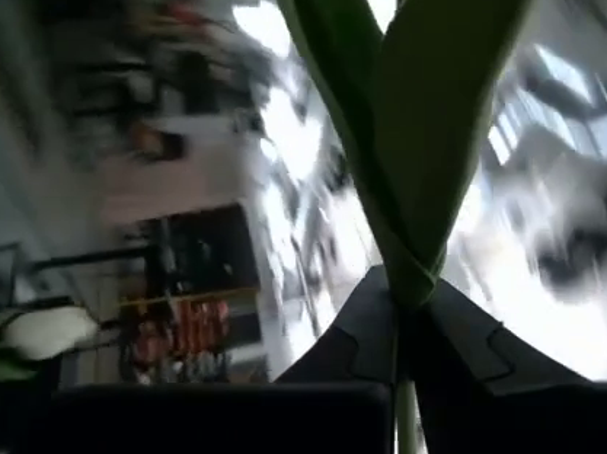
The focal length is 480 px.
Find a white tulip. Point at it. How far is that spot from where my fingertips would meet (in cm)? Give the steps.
Where the fingertips would meet: at (404, 286), depth ≈ 10.9 cm
White tulip: at (44, 332), depth ≈ 32.1 cm
Forward = object depth − fingertip depth = 32.1 − 10.9 = 21.2 cm
Right of the fingertips ≈ -22.6 cm
Down from the fingertips ≈ 6.9 cm
Distance = √(forward² + right² + down²) = √(21.2² + (-22.6)² + 6.9²) = 31.7 cm
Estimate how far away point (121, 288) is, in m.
3.139
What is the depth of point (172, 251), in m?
3.050
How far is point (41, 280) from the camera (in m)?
3.146
